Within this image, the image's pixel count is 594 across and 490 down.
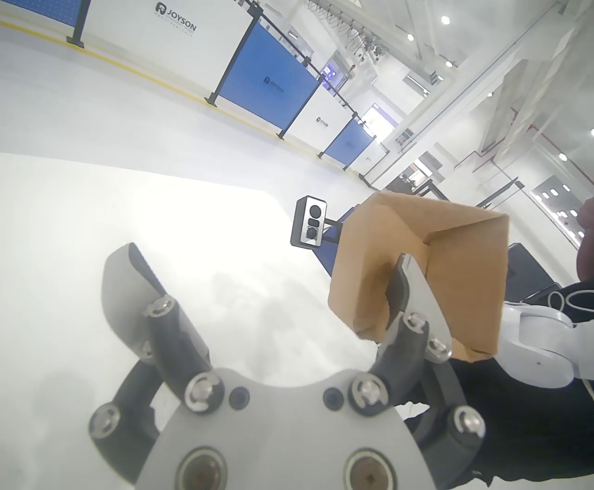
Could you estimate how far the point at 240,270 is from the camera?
44.6cm

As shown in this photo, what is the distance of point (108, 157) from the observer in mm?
1329

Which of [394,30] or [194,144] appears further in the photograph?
[394,30]

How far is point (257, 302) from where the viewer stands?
42.1 cm

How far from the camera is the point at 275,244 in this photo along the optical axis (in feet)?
1.93

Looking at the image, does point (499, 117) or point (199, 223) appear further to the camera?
point (499, 117)

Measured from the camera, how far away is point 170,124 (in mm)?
2005

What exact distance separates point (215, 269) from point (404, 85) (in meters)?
7.14

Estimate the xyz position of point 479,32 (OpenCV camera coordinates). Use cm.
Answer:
(368.9, -410.6, 375.2)

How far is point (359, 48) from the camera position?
520.2 cm

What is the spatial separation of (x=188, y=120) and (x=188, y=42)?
91.2 centimetres

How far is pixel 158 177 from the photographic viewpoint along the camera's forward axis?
0.46m

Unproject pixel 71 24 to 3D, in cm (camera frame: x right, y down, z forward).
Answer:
(-195.4, -198.9, 168.6)

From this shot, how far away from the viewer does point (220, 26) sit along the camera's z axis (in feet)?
7.48

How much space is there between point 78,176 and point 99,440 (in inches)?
17.17

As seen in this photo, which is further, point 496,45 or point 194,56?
point 496,45

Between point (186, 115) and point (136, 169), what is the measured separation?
4.150 ft

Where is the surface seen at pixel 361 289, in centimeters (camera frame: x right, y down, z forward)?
(4.6, 2.8, 13.8)

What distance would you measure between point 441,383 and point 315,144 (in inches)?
192.46

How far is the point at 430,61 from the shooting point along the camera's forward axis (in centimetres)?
466.0

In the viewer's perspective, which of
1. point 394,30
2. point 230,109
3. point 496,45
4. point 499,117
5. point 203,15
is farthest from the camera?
point 499,117

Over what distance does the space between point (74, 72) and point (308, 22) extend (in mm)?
4884

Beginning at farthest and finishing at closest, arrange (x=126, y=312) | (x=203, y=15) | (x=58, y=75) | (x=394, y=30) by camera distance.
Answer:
(x=394, y=30)
(x=203, y=15)
(x=58, y=75)
(x=126, y=312)
